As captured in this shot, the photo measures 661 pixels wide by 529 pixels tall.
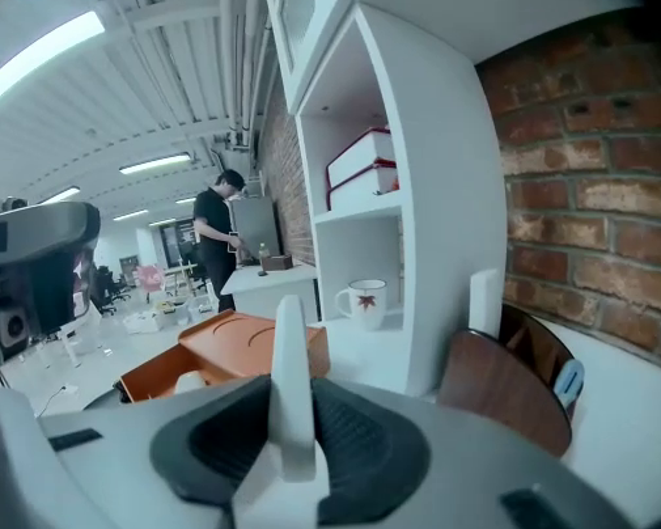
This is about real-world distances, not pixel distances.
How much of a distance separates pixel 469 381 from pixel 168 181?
494.9 cm

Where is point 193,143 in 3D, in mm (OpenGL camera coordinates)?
(-2153, 2080, -2533)

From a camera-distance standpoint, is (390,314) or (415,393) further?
(390,314)

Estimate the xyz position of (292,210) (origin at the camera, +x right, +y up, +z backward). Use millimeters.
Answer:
(-338, 502, -1769)

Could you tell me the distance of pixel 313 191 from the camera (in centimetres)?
41.5

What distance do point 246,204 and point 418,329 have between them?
241.5 cm

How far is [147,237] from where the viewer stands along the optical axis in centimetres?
320.4

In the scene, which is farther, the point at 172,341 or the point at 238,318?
the point at 172,341

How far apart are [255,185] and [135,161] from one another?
7.176ft

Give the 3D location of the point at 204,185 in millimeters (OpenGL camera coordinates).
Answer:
(-2564, 1741, -3528)

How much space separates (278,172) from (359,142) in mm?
2028

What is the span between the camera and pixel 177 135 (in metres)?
2.091

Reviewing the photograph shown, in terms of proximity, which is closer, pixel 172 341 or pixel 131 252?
pixel 172 341

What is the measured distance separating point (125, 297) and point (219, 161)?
11.796 feet

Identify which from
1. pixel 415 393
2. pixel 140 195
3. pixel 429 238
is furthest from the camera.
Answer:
pixel 140 195

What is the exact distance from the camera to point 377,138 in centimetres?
26.4

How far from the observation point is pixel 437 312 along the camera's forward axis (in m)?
0.214

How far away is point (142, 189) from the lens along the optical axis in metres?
2.956

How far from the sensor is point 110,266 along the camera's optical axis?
2815 millimetres

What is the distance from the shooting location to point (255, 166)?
134.81 inches

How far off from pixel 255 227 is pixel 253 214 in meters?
0.163

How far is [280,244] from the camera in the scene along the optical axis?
2.510 metres

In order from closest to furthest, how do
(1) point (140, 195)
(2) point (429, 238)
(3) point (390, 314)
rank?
1. (2) point (429, 238)
2. (3) point (390, 314)
3. (1) point (140, 195)
